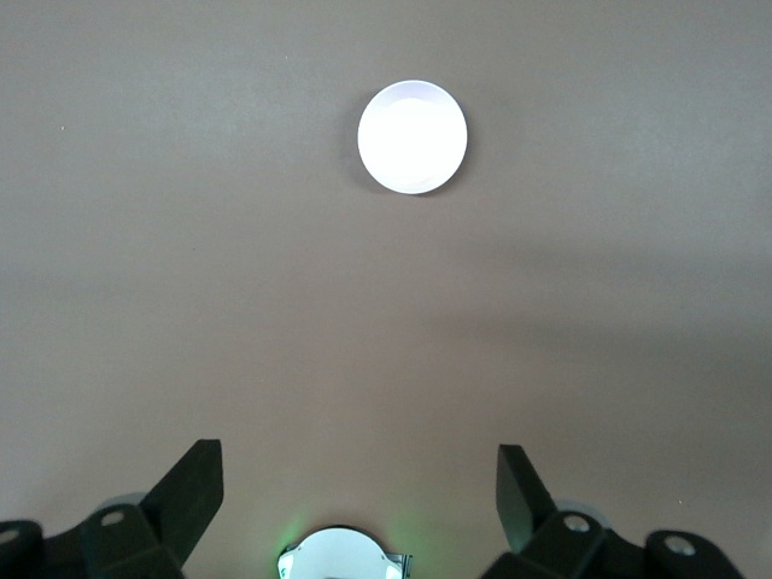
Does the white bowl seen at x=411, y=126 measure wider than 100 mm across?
Yes.
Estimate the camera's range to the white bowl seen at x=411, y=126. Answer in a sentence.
The white bowl seen at x=411, y=126 sits 0.55 m from the camera.
